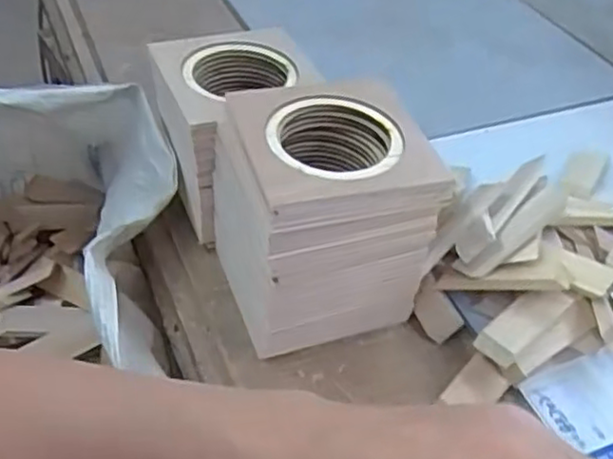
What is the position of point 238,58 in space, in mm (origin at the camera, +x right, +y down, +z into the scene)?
(-60, -149, 607)

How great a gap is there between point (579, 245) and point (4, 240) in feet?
2.005

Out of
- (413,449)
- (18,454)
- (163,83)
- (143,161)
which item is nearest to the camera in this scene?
(413,449)

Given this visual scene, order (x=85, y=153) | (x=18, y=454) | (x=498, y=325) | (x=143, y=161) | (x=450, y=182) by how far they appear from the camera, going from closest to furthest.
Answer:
(x=18, y=454), (x=450, y=182), (x=498, y=325), (x=143, y=161), (x=85, y=153)

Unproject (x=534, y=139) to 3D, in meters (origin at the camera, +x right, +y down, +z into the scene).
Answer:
(0.247, -0.098, 0.756)

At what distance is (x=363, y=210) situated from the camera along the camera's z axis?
17.46 inches

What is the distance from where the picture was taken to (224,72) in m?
0.611

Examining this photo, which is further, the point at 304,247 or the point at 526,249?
the point at 526,249

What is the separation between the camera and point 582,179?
66.6 centimetres

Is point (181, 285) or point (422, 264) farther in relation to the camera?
point (181, 285)

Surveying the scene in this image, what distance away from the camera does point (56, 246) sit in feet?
2.504

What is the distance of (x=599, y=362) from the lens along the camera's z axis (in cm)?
52.8

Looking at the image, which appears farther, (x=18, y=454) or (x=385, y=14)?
(x=385, y=14)

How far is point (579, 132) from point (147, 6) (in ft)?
1.954

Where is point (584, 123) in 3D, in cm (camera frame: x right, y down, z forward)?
(31.0, -11.9, 77.8)

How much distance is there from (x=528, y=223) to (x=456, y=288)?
0.072 meters

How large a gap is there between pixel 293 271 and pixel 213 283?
0.474ft

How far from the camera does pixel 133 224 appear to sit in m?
0.557

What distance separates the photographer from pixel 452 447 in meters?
0.207

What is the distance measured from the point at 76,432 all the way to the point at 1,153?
0.456 meters

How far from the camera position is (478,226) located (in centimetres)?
52.5

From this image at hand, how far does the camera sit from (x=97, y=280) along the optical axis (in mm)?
510

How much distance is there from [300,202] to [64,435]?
0.199 m
